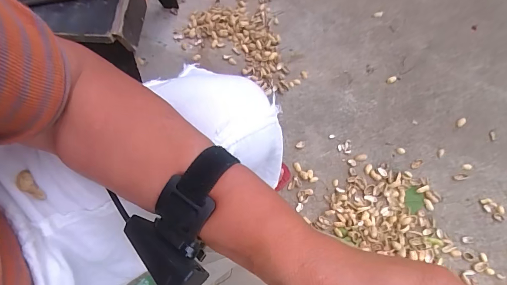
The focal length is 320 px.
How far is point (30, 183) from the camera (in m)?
0.285
